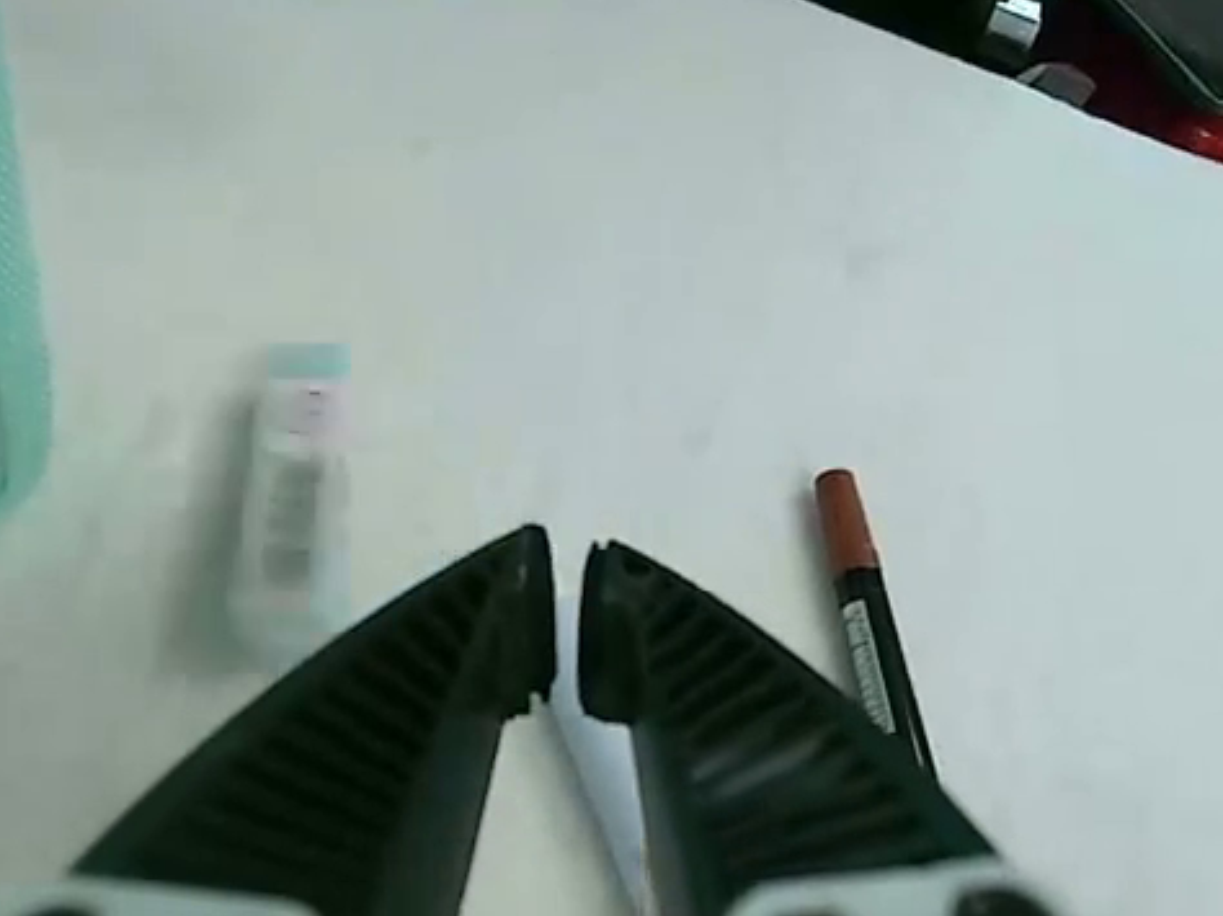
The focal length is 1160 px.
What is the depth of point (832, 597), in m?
0.243
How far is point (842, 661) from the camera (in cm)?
23.5
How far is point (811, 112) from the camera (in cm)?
33.1
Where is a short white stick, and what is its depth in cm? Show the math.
Pixel: (295, 499)
Endpoints: (240, 507), (343, 506)
Span in pixels = sqrt((343 - 240)^2 + (507 - 506)^2) = 103 px
Physical span ≈ 1.9 cm
Depth = focal length * physical span / span in pixels = 1160 * 1.9 / 103 = 21.4 cm
